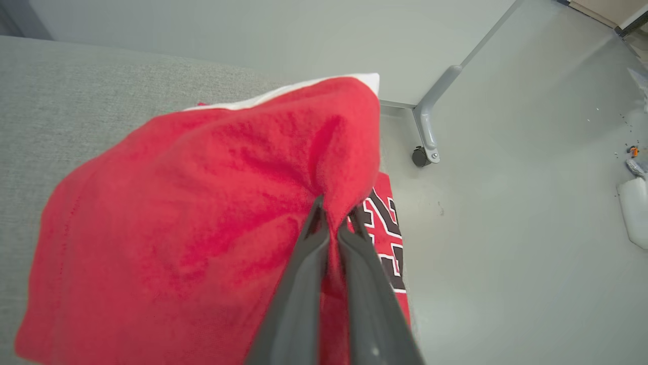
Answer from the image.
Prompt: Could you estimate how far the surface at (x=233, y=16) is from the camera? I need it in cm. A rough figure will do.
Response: About 49cm

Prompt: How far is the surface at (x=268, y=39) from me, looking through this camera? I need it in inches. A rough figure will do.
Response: About 22in

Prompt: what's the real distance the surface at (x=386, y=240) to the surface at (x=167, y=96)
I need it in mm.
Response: About 244mm

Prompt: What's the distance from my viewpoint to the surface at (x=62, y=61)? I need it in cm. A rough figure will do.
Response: About 21cm

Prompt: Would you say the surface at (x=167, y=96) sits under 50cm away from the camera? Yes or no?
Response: Yes

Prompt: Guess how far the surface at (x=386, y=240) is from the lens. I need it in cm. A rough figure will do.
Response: About 24cm

